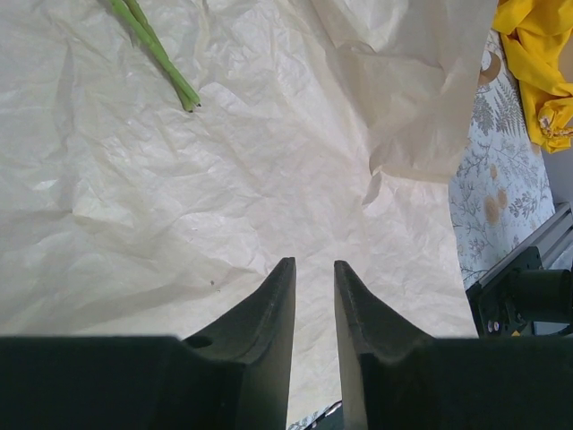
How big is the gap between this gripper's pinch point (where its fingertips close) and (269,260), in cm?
11.2

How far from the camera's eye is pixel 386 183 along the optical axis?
12.96 inches

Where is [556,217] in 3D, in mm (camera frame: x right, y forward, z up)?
(449, 596, -4)

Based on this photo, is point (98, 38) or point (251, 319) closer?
point (251, 319)

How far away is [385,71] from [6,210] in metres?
0.235

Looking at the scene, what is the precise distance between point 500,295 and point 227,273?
0.346 metres

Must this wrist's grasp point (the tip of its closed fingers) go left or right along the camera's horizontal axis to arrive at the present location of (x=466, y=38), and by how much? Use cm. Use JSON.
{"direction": "right", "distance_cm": 10.1}

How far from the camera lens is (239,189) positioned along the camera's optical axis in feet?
0.826

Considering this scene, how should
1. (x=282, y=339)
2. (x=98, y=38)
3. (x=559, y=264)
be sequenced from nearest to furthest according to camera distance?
(x=282, y=339)
(x=98, y=38)
(x=559, y=264)

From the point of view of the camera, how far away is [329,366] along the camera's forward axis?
0.272m

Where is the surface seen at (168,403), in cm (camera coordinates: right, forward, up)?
(-1.1, 3.6, -1.7)

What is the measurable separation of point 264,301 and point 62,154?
0.145 metres

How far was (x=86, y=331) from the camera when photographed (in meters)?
0.178

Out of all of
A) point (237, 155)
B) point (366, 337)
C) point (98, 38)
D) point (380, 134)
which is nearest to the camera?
point (366, 337)

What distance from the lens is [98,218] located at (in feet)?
0.640

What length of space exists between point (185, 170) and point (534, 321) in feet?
1.409

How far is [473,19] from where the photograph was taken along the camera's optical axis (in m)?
0.226

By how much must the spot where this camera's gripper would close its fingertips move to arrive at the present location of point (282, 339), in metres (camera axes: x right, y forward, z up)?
(-0.013, -0.049, -0.012)

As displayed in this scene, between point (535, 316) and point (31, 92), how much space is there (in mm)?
498

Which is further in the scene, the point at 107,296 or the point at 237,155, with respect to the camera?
the point at 237,155

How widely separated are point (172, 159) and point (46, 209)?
69 mm

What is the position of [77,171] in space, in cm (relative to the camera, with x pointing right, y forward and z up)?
(-10.0, 19.4, 2.1)

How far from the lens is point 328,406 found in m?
0.267

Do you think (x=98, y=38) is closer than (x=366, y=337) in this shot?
No

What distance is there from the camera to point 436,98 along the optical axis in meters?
0.264

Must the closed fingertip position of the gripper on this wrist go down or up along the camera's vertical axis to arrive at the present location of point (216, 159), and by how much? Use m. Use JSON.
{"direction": "up", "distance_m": 0.055}

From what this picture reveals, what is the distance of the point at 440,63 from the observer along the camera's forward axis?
0.811ft
